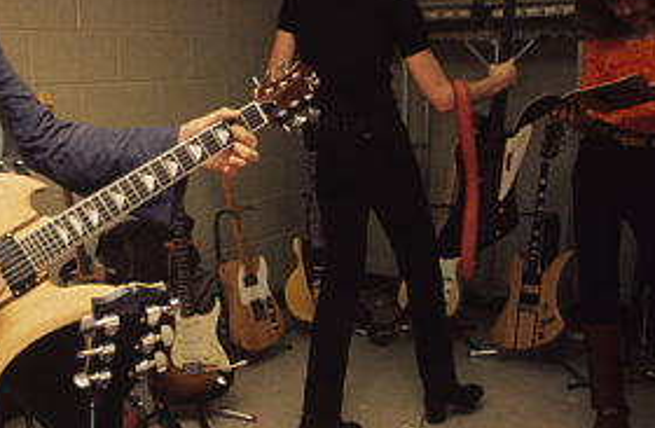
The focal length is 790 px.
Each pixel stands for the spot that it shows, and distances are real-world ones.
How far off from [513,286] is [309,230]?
977 mm

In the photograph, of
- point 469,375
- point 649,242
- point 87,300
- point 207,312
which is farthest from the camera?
point 469,375

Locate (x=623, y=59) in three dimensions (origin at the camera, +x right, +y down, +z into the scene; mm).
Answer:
(890, -464, 2549)

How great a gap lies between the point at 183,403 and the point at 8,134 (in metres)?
1.50

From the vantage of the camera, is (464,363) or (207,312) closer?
(207,312)

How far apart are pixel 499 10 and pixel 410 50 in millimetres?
1887

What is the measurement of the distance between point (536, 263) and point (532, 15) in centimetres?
128

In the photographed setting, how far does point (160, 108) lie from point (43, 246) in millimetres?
2449

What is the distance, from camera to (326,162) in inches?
103

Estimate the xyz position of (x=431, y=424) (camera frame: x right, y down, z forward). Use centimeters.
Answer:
(38, 79, 295)

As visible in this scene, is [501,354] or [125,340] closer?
[125,340]

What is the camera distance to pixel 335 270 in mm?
2620

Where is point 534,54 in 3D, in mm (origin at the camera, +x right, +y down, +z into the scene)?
(1064, -823, 4326)

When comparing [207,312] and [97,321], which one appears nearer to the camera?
[97,321]

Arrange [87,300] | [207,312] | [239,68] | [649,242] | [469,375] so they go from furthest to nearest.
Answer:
[239,68], [469,375], [207,312], [649,242], [87,300]

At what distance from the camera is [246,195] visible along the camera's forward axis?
4.15 m

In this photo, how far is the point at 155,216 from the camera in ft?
4.84

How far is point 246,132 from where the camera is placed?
1541 millimetres

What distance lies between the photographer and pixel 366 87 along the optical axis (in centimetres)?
255

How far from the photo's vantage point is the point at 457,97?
263cm

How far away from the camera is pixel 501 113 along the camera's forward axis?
3.35 metres

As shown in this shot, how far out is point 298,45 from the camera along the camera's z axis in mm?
2590

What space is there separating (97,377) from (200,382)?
5.50ft
